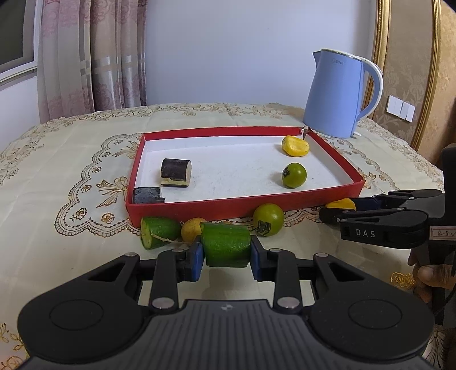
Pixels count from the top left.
Does a push to the right in the image carry the small yellow fruit seen at column 192, row 228 away from or toward the blue kettle?
toward
Viewing this photo the right way up, on which side of the small yellow fruit seen at column 192, row 228 does the blue kettle appear: right or left?
right
In top-left-origin pixel coordinates, would checking whether the y of the green tomato seen at column 268, row 219 exceeds the y of the blue kettle return true?
yes
If a radar at the camera scanned the scene, which of the blue kettle or the green tomato seen at column 268, row 219 would give the longer echo delay?
the blue kettle
If you spun the picture half a turn, which of the blue kettle or the green tomato seen at column 268, row 219 would sit higher in the frame?
the green tomato
